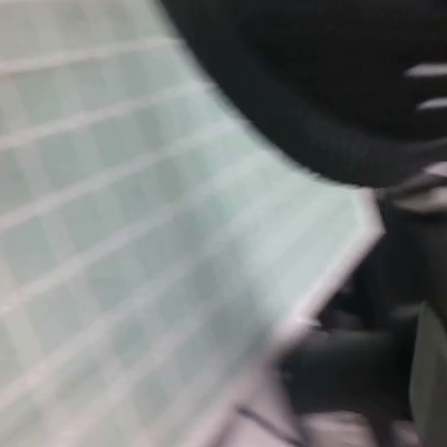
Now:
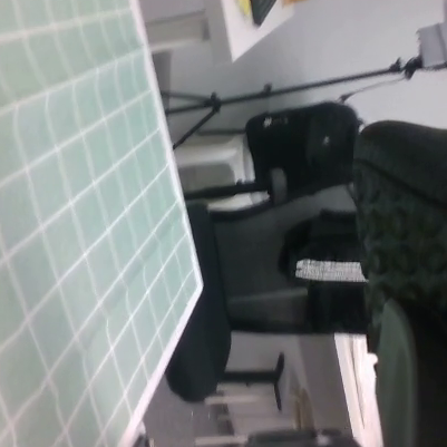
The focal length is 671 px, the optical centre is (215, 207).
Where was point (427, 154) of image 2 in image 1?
moved
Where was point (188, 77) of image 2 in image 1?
hidden
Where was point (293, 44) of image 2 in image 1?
out of view
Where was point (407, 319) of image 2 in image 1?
on the gripper
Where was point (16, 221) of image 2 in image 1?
[194, 122]
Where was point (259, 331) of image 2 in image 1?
out of view
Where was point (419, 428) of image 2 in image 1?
on the gripper
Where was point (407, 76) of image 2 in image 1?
out of view
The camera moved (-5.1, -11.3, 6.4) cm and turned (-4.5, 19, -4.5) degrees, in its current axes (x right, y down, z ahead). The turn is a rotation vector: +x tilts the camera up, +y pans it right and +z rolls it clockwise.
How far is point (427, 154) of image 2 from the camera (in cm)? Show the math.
Same point in image 1: it moved, so can't triangulate
Depth ~ 12.1 cm
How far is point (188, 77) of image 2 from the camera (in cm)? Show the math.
Same point in image 1: hidden, so can't triangulate
Depth ~ 248.1 cm
